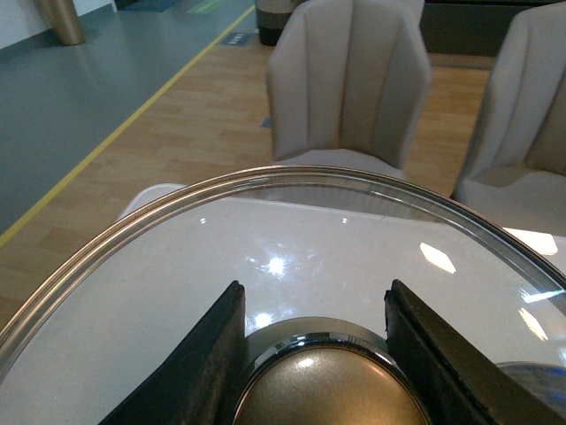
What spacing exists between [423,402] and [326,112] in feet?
3.93

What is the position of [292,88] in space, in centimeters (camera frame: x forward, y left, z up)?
(111.0, -3.3, 40.4)

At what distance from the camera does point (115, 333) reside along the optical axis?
0.16 metres

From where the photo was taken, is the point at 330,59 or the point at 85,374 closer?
the point at 85,374

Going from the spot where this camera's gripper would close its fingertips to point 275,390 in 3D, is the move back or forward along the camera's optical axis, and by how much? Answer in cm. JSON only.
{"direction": "back", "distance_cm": 2.9}

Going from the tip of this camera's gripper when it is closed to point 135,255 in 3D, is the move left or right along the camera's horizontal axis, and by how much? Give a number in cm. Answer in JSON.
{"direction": "left", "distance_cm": 7.6}

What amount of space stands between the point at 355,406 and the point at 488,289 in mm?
114

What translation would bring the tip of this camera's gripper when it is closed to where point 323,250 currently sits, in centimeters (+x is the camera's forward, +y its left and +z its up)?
(7.8, -1.2, 0.5)

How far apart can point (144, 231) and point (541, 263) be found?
172mm

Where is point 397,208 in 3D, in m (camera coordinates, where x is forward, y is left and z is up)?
(0.173, -0.057, 0.004)

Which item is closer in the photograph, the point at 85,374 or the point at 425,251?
the point at 85,374

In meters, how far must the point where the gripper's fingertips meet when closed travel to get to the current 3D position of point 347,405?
0.04

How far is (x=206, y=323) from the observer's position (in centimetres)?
7.8

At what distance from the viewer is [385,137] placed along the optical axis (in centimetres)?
116.0

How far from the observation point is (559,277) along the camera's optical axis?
0.15 m

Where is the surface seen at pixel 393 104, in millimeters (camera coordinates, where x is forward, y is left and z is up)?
(1085, -346, 349)

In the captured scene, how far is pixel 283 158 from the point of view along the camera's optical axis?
1.24 metres

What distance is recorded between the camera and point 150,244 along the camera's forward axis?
0.17 metres

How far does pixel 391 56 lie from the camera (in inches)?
41.16

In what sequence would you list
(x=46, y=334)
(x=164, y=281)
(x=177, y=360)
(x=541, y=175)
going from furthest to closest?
(x=541, y=175)
(x=164, y=281)
(x=46, y=334)
(x=177, y=360)

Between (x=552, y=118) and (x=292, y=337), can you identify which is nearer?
(x=292, y=337)

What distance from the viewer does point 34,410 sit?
13.2cm

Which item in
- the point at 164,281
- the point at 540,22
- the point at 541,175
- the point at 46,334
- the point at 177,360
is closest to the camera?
the point at 177,360

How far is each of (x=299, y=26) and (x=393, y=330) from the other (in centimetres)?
113.5

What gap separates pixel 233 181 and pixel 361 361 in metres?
0.11

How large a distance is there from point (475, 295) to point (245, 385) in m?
0.13

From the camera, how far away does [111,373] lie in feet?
0.50
